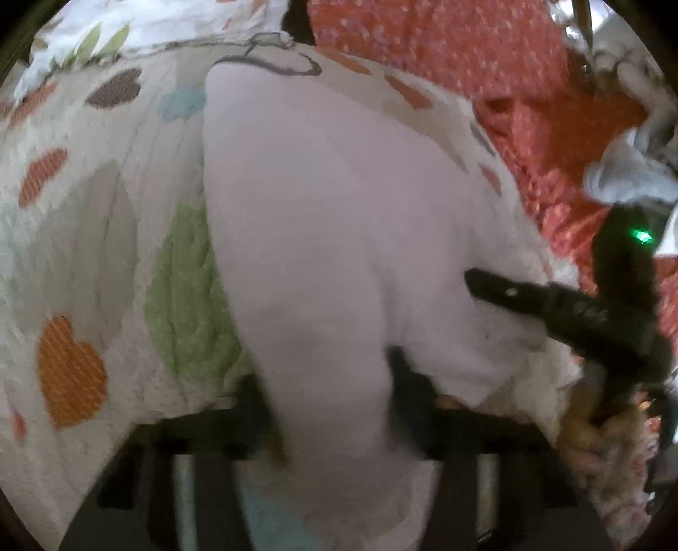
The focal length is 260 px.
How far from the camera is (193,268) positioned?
0.400 ft

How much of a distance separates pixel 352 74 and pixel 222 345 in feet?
1.161

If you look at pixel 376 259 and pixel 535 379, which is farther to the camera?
pixel 535 379

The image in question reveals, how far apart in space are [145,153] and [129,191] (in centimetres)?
3.6

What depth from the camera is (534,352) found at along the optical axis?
0.225 meters

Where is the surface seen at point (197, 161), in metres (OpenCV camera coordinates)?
(-0.093, -0.082, 0.144)

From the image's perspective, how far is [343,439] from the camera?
11.0cm

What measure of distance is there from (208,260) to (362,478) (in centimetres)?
14.2

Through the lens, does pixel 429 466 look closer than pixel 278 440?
No

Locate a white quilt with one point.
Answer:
(106, 237)

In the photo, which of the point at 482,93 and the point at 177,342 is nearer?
the point at 177,342

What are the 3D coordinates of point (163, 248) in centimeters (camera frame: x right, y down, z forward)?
(-9.4, -1.9, 12.0)

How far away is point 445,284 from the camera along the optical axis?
18.1 centimetres

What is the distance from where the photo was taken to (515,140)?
38.8 cm

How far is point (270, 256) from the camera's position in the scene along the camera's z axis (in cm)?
12.4

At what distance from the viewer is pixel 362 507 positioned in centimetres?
10.3

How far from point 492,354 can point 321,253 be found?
0.158m

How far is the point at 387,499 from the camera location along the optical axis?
110mm
